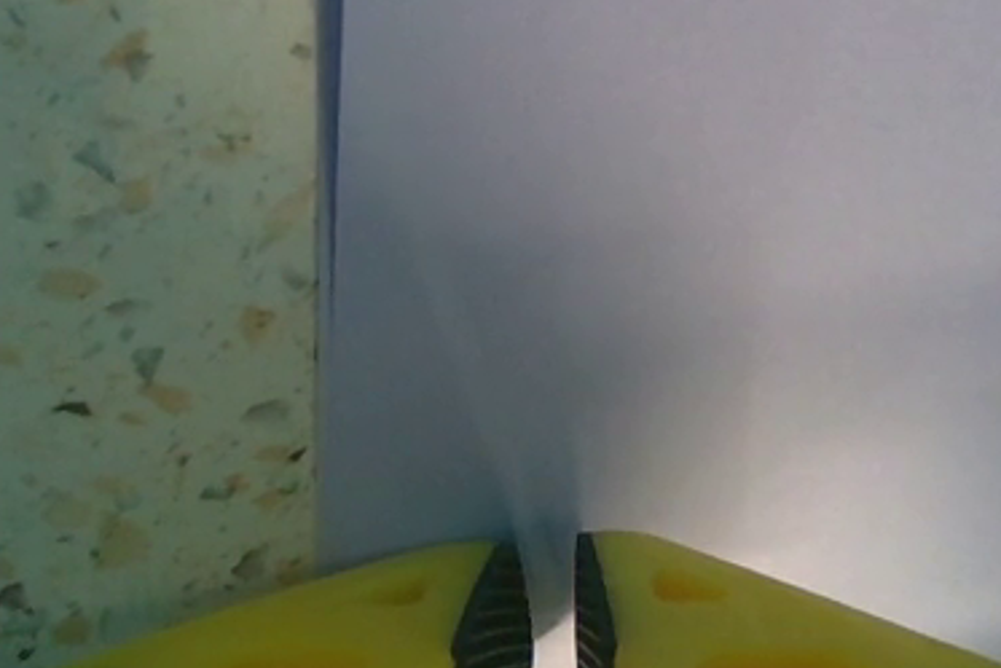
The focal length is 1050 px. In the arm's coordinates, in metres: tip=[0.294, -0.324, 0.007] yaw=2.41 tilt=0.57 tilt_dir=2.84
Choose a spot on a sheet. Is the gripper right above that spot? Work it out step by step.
Sheet: at (814, 38)
Spot straight below the gripper: (532, 580)
Offset right in the picture: about 0.029 m
Offset up in the picture: about 0.047 m
Picture right, in the arm's axes = (cos(yaw), sin(yaw)) = (cos(2.41), sin(2.41)) = (-0.744, 0.668)
Picture up, in the arm's axes = (-sin(yaw), cos(yaw)) = (-0.668, -0.744)
Move = offset right * picture right + offset up * picture up = 0.029 * (-0.744, 0.668) + 0.047 * (-0.668, -0.744) = (-0.053, -0.016) m
Target = tip + move = (0.294, -0.324) + (-0.053, -0.016) = (0.241, -0.340) m
Distance to move = sqrt((-0.053)^2 + (-0.016)^2) = 0.055 m
Lined up (within 0.02 m)? 0.055 >= 0.02, so no
